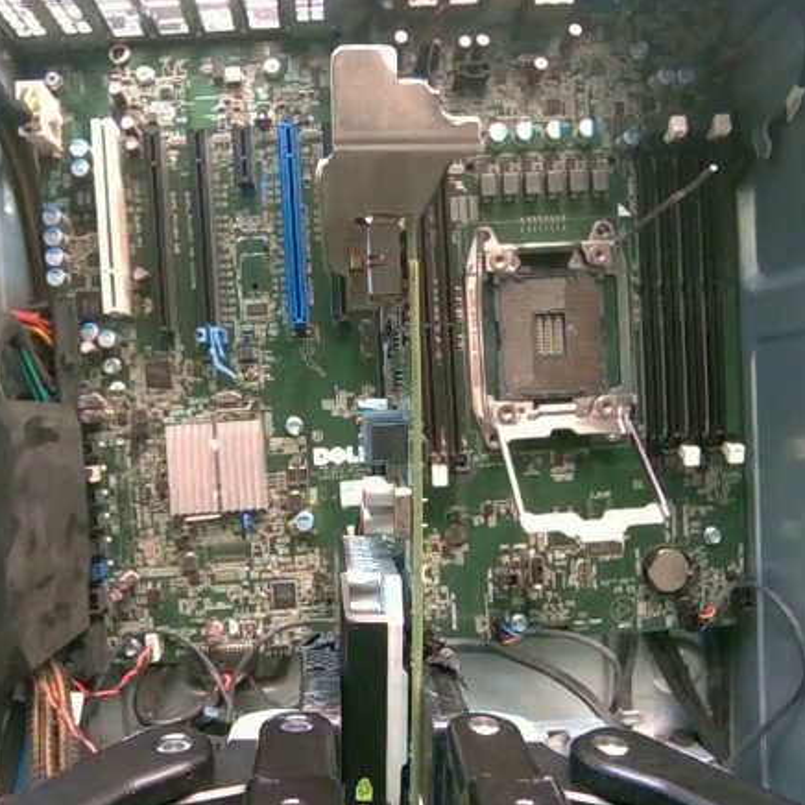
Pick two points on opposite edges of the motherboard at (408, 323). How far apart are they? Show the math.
Real size: about 30.6 cm
Opposite edges: (77, 339), (737, 309)
Size in the image = sqrt((737 - 77)^2 + (339 - 309)^2) = 661 px
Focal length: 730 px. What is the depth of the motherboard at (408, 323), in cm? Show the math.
Depth = focal length * real size / size in the image = 730 * 30.6 / 661 = 33.8 cm
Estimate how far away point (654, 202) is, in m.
0.336
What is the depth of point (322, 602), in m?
0.343
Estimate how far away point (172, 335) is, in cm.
33.6
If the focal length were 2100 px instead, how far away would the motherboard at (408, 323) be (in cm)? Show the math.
Depth = focal length * real size / size in the image = 2100 * 30.6 / 661 = 97.2 cm
